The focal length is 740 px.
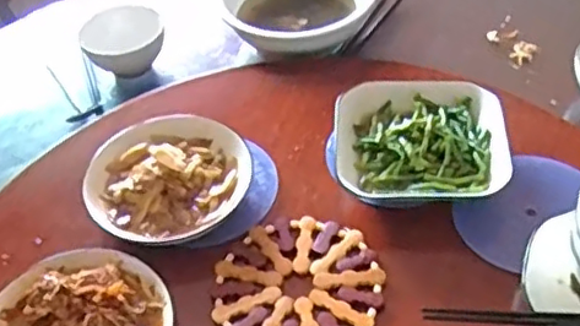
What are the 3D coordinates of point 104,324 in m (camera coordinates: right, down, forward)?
(-0.161, 0.140, 0.642)

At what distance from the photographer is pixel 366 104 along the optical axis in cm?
82.6

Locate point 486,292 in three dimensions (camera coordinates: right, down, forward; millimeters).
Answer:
(185, 122, 689)

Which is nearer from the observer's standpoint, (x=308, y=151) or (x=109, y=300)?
(x=109, y=300)

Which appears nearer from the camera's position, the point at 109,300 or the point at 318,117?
the point at 109,300

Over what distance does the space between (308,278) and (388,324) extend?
8.7 cm

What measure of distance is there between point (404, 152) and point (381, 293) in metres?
0.16

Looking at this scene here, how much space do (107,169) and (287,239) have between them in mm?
219

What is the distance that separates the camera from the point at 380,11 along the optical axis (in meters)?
1.08

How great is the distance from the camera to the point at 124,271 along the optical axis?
0.69m

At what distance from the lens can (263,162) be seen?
80.0cm

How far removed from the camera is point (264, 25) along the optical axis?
1037 mm

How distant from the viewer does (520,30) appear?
1.04m

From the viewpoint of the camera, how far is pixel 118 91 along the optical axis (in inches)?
40.71

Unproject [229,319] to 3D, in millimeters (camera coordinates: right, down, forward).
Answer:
(-55, 145, 682)

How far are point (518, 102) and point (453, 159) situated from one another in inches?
6.19

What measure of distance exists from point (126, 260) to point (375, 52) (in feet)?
1.60

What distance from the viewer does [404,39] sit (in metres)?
1.03

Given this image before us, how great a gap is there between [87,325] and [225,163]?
23.7 centimetres

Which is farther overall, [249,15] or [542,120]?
[249,15]

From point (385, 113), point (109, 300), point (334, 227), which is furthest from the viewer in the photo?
point (385, 113)

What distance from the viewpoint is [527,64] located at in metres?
0.98

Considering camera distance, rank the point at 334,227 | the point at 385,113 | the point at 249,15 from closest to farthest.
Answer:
the point at 334,227 < the point at 385,113 < the point at 249,15
